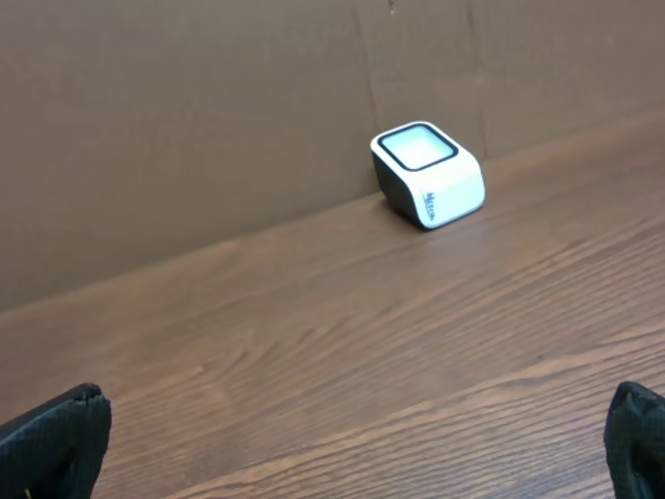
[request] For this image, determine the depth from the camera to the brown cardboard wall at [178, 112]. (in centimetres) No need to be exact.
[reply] approx. 55 cm
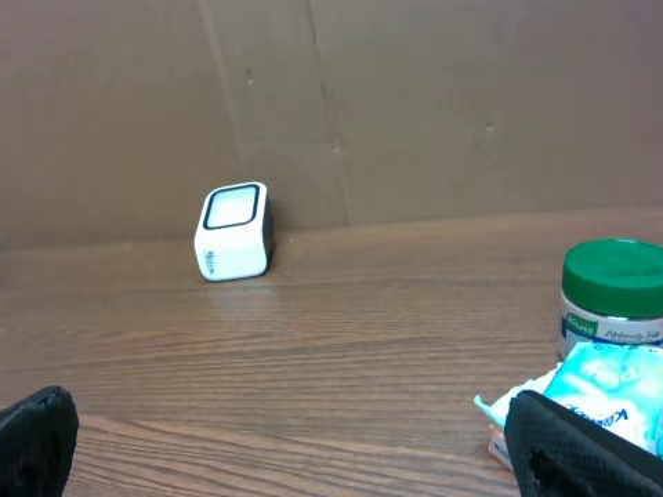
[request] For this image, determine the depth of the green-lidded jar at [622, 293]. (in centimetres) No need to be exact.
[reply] approx. 29 cm
